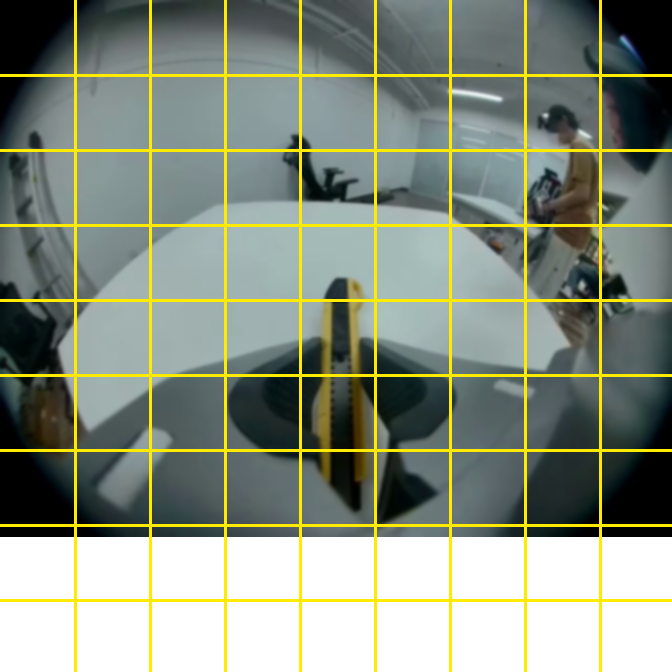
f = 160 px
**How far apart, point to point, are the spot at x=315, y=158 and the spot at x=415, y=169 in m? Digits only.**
5.44

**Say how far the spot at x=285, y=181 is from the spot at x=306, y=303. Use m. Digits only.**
3.27

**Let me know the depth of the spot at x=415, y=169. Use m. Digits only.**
6.30

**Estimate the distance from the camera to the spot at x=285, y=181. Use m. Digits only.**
2.77

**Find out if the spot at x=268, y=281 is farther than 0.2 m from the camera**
Yes.

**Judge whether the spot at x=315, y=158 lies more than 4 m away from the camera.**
No.

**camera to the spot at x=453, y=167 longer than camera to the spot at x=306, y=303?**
Yes.

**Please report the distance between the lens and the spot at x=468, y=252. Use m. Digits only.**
0.41

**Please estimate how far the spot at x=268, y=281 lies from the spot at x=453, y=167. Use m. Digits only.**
7.76

